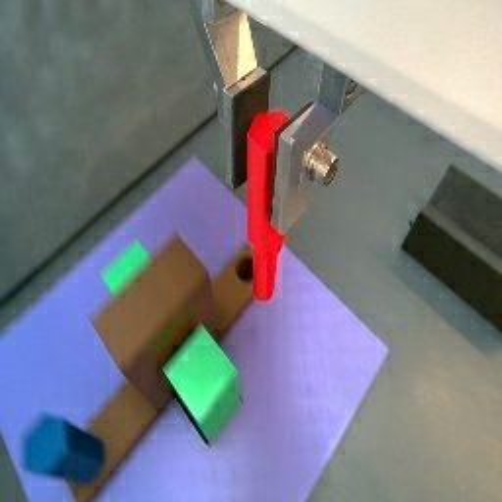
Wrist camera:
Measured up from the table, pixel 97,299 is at 0.054 metres.
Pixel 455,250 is 0.039 metres above the table.
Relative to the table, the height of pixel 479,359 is 0.000 metres.
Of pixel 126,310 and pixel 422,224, pixel 422,224 is lower.
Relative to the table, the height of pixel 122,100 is 0.057 metres.
